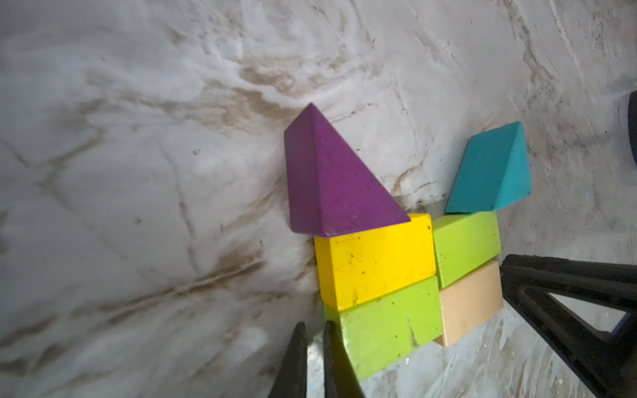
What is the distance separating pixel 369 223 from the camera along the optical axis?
0.079 metres

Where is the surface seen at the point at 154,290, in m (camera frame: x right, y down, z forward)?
(-0.054, 0.026, 0.075)

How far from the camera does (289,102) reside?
0.098 m

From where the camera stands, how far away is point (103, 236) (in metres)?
0.070

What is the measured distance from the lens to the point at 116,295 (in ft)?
0.233

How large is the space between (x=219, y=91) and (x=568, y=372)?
1.191 feet

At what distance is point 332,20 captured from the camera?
0.109 m

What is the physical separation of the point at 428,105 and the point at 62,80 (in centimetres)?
16.3

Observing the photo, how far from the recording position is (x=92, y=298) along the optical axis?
0.225 ft

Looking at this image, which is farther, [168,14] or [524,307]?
[524,307]

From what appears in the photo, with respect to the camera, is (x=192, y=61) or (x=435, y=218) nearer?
(x=192, y=61)

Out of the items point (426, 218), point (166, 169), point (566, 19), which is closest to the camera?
point (166, 169)

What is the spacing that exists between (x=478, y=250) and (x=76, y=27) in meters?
0.195

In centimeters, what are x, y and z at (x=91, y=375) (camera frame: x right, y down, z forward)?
(-6.8, 4.8, 6.8)

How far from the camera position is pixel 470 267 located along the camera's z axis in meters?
0.127

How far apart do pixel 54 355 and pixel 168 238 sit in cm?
4.1

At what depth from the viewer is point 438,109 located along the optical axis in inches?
5.60

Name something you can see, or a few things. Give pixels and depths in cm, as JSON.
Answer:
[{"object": "purple triangular block", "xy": [331, 179], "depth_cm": 7.2}, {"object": "tan block", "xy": [472, 303], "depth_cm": 12.8}, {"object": "teal triangular block", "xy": [493, 172], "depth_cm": 12.7}, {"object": "lime green block", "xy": [389, 327], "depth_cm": 10.0}, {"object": "yellow block", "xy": [375, 261], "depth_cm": 9.7}, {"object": "marble tabletop", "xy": [138, 172], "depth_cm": 7.4}]
